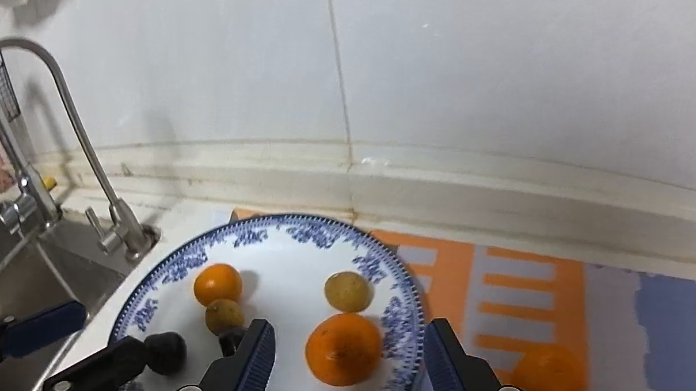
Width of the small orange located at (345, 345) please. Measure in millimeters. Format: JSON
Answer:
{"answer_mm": 39}
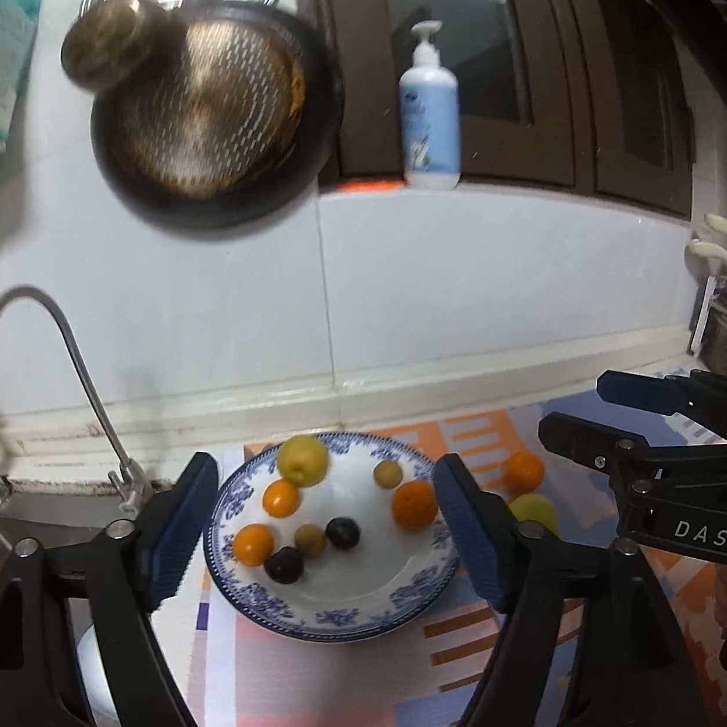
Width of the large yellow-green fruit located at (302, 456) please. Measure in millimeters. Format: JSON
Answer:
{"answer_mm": 45}
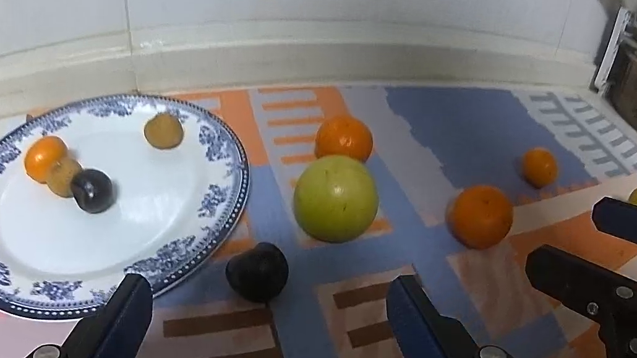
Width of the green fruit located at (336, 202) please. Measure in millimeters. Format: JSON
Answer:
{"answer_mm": 47}
